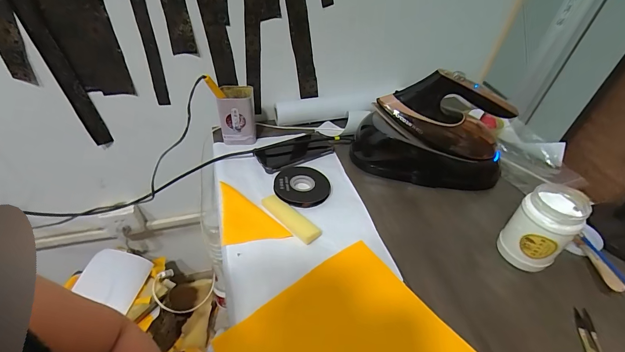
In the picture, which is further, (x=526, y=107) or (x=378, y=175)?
(x=526, y=107)

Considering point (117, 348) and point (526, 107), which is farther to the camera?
point (526, 107)

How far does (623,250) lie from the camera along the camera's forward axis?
517 mm

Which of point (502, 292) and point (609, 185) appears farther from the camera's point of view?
point (609, 185)

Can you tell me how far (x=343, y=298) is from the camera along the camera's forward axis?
1.436 ft

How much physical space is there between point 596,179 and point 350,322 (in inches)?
24.54

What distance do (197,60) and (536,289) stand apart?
0.75m

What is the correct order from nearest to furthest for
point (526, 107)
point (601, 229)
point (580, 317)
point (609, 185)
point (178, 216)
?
point (580, 317), point (601, 229), point (609, 185), point (526, 107), point (178, 216)

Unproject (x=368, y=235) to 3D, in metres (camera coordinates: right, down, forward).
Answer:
(0.095, 0.100, 0.528)

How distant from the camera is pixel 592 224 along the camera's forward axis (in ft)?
1.78

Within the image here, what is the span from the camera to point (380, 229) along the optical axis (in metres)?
0.56

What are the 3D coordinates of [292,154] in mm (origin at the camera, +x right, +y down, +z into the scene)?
(-44, -46, 685)

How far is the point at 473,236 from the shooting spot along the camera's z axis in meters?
0.55

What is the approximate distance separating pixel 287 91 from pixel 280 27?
0.850 ft

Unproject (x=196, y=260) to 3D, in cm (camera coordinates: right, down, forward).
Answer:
(-40.4, 29.4, 109.3)

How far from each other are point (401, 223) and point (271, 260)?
24.2 centimetres

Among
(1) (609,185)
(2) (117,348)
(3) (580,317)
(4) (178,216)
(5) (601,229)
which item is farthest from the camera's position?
(4) (178,216)

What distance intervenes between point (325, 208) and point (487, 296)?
0.948 feet

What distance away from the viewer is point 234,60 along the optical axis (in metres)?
0.72

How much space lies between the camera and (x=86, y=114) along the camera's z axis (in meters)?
0.68

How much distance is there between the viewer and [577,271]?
0.49 meters

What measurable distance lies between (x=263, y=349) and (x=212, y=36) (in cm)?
59.5

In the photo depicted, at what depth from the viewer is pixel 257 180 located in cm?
64.3
